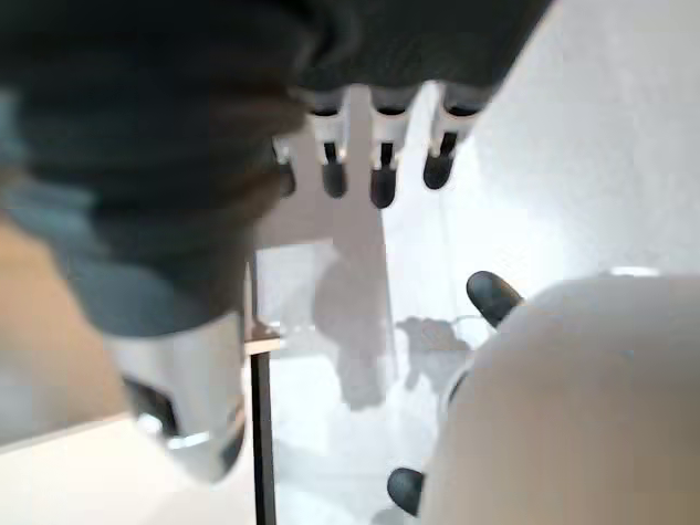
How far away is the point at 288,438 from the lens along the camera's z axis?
0.62m

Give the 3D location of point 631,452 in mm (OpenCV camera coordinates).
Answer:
(93, 63, 116)

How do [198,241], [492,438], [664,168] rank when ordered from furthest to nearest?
[664,168], [492,438], [198,241]

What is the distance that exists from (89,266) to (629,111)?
746 mm

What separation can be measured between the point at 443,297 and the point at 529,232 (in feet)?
0.56

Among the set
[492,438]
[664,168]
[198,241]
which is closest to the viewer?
[198,241]

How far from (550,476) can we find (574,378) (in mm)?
37

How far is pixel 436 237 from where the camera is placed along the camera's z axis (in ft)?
2.01

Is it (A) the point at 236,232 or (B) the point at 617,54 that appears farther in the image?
(B) the point at 617,54

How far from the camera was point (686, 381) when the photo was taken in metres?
0.12

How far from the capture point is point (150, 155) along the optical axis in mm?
51

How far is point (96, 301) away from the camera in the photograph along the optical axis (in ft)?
0.21

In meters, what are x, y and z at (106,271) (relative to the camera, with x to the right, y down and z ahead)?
(-0.043, 0.002, 0.060)

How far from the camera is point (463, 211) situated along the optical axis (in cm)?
60.8

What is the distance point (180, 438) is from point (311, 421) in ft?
1.94

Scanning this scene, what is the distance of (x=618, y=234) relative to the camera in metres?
0.56

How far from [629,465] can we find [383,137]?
15.0cm

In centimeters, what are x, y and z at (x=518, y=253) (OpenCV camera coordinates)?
(27.4, -1.4, 58.8)

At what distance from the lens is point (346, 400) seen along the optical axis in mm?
617

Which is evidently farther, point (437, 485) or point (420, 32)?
point (437, 485)

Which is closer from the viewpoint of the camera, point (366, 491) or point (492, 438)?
point (492, 438)

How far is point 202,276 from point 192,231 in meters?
0.01

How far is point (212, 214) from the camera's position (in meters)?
0.06
